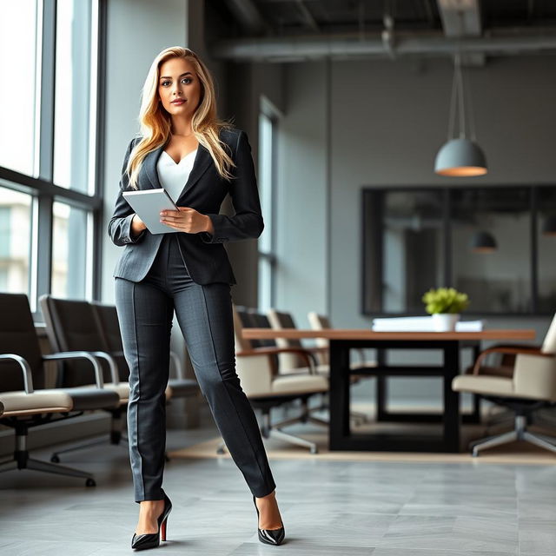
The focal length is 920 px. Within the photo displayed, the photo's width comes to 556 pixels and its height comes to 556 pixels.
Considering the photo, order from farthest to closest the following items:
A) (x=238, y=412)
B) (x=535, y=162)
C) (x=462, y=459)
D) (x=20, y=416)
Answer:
(x=535, y=162) > (x=462, y=459) > (x=20, y=416) > (x=238, y=412)

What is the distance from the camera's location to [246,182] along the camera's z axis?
9.01 ft

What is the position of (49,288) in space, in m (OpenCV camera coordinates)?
(-1.51, 0.07, 6.07)

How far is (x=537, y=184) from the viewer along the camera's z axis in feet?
34.7

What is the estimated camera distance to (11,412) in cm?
378

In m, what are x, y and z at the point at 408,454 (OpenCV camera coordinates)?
(0.76, 1.02, 5.33)

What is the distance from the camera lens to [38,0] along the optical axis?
612cm

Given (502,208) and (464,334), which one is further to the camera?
(502,208)

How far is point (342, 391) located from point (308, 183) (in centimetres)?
598

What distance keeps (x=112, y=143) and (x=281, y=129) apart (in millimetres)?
4577

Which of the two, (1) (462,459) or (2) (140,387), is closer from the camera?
(2) (140,387)

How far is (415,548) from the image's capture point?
9.13 feet

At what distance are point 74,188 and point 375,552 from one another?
4548 mm

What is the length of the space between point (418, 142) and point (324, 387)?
233 inches

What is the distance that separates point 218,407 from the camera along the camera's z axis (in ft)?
8.70

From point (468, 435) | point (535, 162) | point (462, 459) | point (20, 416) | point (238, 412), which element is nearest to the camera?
point (238, 412)

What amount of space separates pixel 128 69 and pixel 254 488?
16.3ft

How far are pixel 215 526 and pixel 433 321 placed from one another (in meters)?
2.98

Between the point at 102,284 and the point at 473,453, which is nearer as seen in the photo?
the point at 473,453

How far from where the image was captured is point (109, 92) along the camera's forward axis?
7012mm

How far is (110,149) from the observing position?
6.95 m

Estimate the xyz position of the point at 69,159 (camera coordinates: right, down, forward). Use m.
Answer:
(-1.49, -0.85, 6.60)

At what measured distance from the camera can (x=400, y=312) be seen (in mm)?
10812
